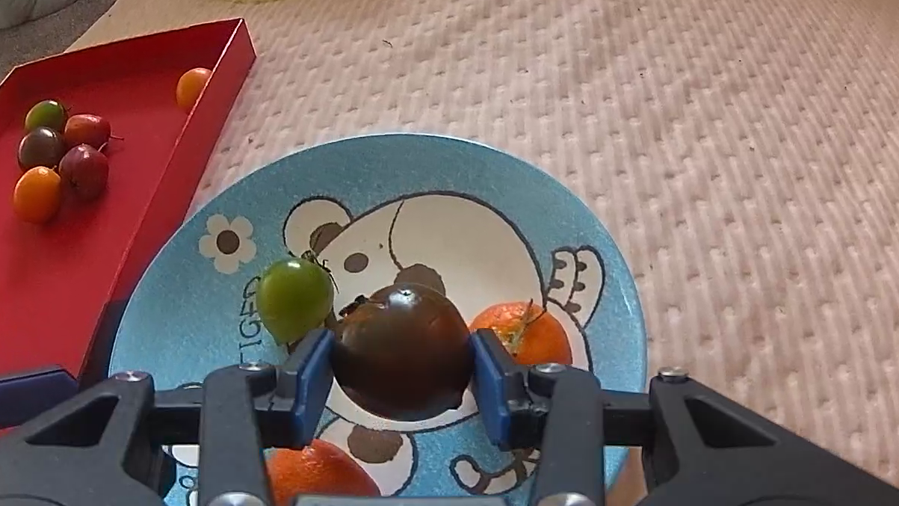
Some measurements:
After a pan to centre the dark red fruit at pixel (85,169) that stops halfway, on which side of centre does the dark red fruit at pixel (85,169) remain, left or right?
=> left
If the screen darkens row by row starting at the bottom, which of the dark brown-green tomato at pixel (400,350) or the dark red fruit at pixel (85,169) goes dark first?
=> the dark brown-green tomato
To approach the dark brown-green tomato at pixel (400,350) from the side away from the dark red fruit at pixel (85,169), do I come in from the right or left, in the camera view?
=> right
